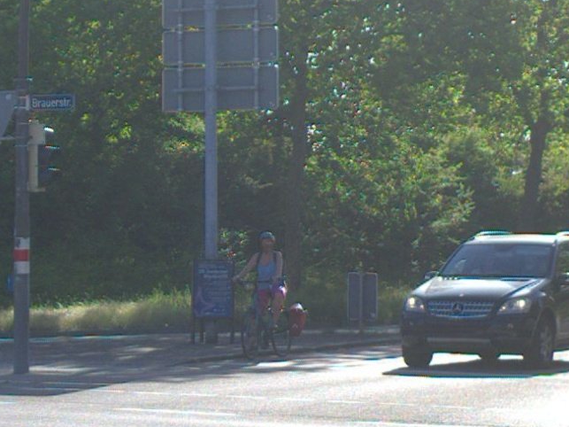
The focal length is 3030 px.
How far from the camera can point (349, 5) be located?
195 ft

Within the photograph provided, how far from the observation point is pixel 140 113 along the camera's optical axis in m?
73.1

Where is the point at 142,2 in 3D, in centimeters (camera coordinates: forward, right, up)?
(5972, -279, 414)

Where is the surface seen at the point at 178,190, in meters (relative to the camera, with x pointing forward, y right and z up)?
(72.04, -2.52, 0.55)

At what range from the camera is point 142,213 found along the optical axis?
6948 centimetres

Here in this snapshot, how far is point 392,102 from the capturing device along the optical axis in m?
73.8

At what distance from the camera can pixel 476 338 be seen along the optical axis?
129 ft

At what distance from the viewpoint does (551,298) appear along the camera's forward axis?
39.3 metres

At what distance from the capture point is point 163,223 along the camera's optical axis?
7078cm

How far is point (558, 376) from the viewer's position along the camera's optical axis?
1362 inches

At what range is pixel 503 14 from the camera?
60418mm
